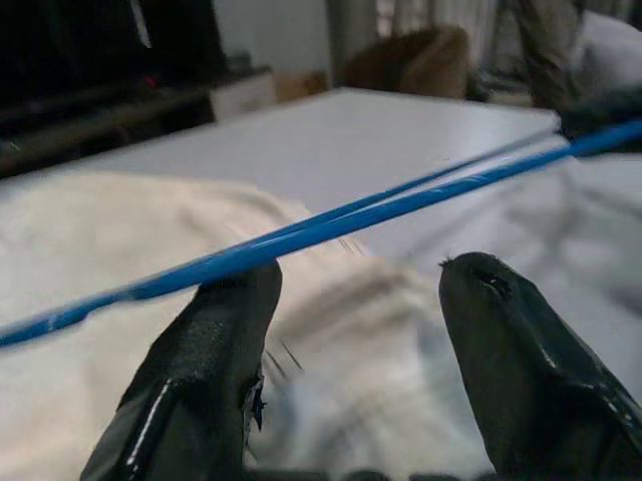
the spot at <539, 337> distance from lens: 6.5 cm.
far object the spot at <548, 217> vs the spot at <284, 405>: The spot at <548, 217>.
true distance the spot at <539, 337> to the spot at <415, 455>: 9.1 cm.
lens-to-spot at <123, 213> distance: 35.9 cm.
Distance (the spot at <153, 201>, the spot at <548, 217>): 33.0 cm.
the spot at <415, 455> distance from viewpoint: 13.7 cm.
